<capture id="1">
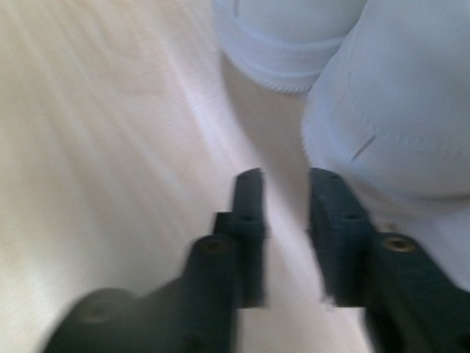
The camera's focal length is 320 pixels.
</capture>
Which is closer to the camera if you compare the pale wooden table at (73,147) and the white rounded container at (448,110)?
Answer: the white rounded container
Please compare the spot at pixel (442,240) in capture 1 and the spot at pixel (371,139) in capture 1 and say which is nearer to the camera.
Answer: the spot at pixel (371,139) in capture 1
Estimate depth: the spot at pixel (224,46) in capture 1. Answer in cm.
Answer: 16.6 cm
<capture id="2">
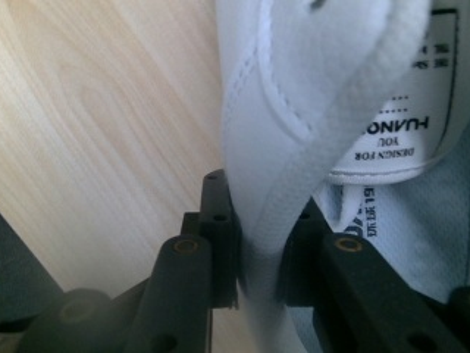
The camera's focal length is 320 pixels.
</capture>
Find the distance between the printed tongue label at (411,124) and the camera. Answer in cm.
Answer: 8.6 cm
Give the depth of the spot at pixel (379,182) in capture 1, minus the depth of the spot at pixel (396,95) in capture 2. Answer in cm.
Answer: 5.0 cm
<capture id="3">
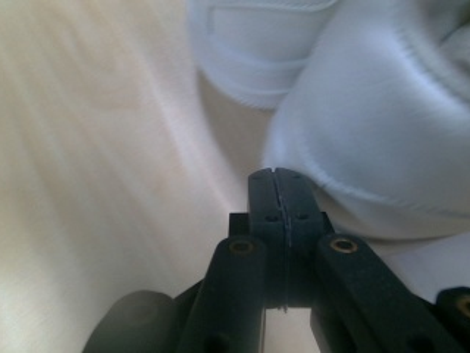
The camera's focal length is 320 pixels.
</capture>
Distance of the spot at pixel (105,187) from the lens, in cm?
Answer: 17.5 cm
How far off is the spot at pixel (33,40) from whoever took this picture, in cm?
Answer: 20.4 cm
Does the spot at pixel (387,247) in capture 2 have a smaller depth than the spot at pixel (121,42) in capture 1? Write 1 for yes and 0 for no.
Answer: 1
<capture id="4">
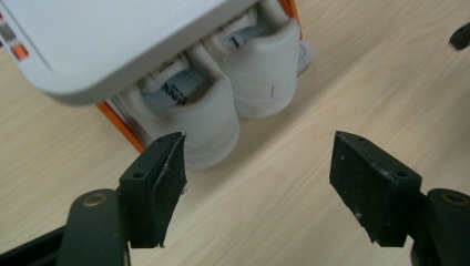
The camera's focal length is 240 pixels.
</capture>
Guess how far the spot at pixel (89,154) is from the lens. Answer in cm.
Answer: 26.5 cm
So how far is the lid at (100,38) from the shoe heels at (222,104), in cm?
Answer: 9.1 cm
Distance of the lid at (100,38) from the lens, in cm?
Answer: 11.2 cm
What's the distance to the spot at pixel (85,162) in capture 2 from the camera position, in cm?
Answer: 15.3 cm
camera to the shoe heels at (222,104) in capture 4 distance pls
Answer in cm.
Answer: 18.2 cm
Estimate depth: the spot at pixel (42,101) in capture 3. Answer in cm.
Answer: 19.1 cm
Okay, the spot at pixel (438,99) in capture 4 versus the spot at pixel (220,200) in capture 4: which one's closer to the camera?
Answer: the spot at pixel (220,200) in capture 4
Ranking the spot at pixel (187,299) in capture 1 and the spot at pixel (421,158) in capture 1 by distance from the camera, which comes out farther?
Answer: the spot at pixel (421,158) in capture 1
